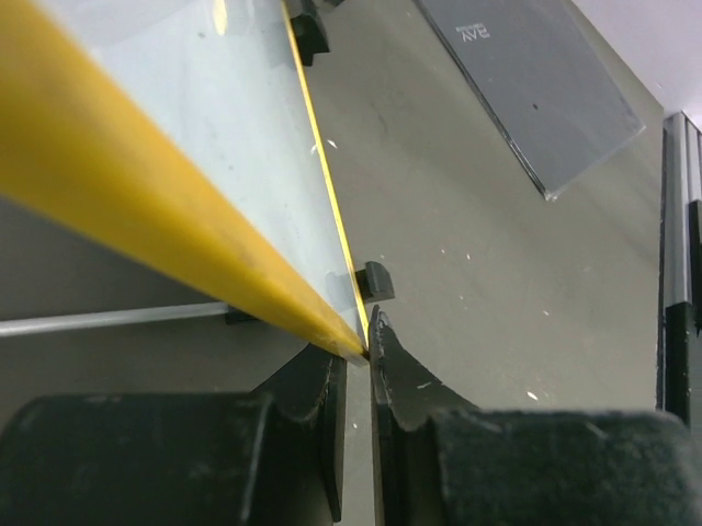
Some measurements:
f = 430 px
From the camera's viewpoint, the farther of point (104, 462) and point (646, 235) is point (646, 235).
Seen from the camera, point (17, 225) lies at a depth of 14.7 cm.
Going straight from point (646, 235) to point (17, 225) covers 47.5 cm.
Measured from the camera, the closer of point (615, 49) and point (373, 189) is point (373, 189).
Looking at point (596, 75) and point (364, 151), what sits nearer the lens is point (364, 151).
